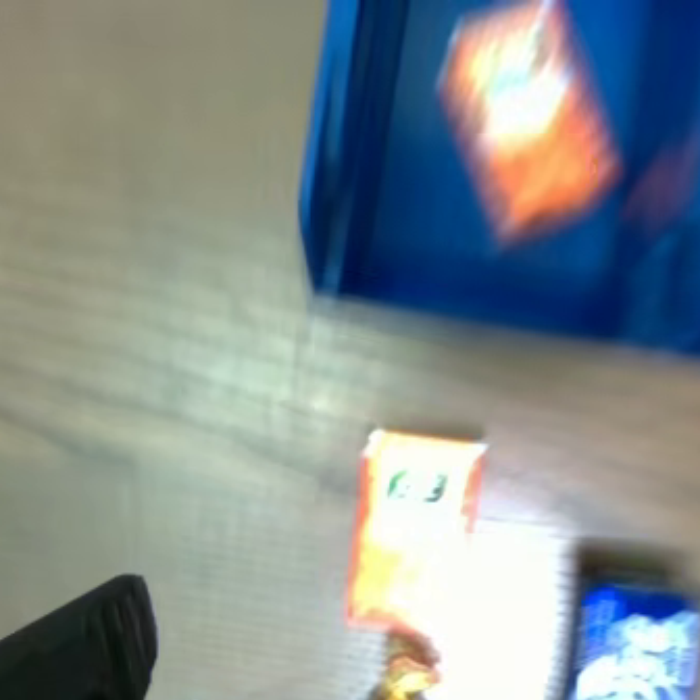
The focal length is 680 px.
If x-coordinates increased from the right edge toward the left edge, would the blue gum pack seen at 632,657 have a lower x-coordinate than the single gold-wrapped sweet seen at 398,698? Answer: yes
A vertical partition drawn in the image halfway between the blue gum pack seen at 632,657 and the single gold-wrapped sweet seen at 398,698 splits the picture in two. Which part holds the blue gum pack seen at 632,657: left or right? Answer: right
